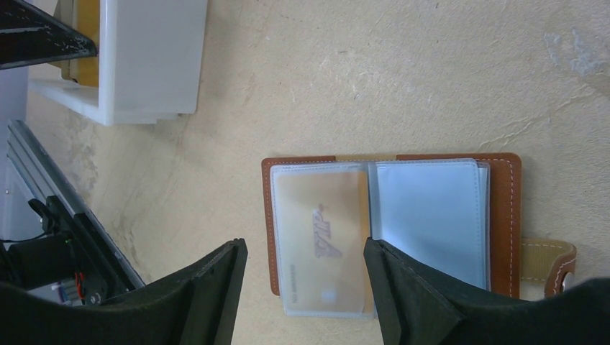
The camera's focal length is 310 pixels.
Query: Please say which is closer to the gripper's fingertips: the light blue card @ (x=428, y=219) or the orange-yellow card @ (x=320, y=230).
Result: orange-yellow card
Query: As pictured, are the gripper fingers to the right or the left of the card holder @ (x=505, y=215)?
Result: left
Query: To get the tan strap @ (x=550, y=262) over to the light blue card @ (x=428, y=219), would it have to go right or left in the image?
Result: left
